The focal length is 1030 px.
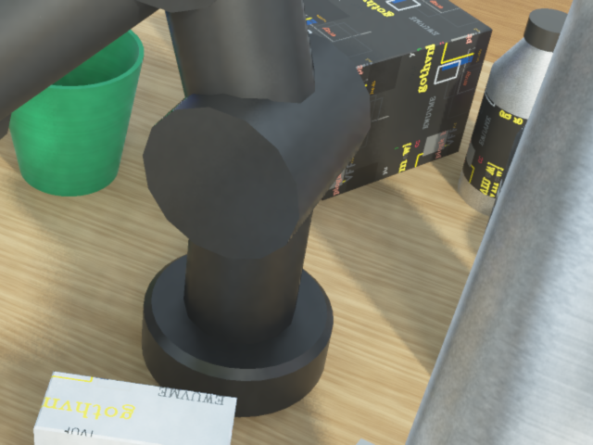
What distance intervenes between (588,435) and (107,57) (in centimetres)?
44.5

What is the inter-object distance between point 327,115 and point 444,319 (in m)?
0.192

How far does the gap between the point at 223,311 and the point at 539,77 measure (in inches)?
9.83

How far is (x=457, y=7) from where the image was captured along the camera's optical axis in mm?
681

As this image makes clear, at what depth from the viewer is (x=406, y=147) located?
2.243 ft

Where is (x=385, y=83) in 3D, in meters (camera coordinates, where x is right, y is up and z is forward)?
(0.055, 0.085, 0.631)

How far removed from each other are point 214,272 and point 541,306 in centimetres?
22.8

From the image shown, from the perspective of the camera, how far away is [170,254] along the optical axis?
23.79 inches

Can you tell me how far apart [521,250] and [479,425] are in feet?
0.167

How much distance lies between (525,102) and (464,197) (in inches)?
3.45

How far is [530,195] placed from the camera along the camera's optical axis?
0.946 ft

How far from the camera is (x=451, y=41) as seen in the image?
0.646 m

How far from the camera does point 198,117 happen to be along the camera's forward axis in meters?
0.420

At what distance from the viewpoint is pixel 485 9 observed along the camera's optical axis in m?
2.586

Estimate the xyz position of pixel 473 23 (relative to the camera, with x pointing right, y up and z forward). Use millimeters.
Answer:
(113, 128, 666)

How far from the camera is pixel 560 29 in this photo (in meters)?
0.605

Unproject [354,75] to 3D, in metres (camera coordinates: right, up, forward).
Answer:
(0.026, 0.067, 0.470)

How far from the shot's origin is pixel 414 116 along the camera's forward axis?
66.9cm
